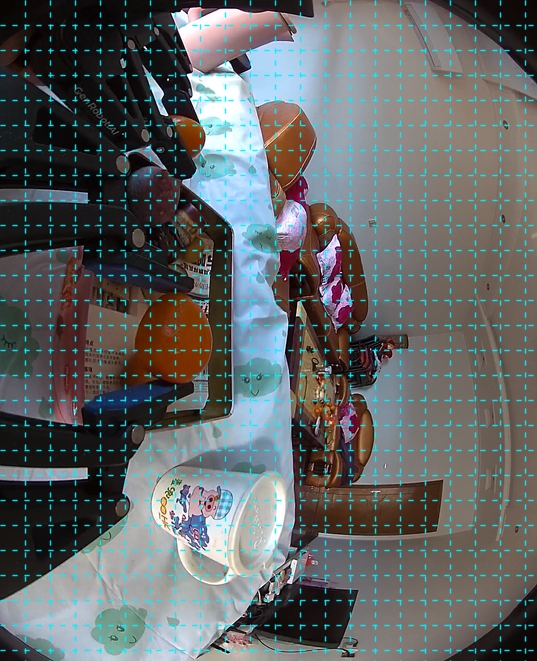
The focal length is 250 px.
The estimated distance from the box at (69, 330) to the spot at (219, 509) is 15.2 centimetres.
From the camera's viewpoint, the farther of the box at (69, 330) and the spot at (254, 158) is the spot at (254, 158).
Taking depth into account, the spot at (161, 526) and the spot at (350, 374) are 394.2 centimetres apart.
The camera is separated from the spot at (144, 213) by 15.4 centimetres.
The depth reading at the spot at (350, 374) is 373.2 centimetres.
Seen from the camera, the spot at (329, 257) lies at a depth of 228.1 centimetres.
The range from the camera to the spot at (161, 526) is 16.7 centimetres.
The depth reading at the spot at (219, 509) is 14.7 centimetres.
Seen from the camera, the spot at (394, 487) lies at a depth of 298.1 centimetres.
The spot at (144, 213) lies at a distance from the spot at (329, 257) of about 236.6 centimetres.
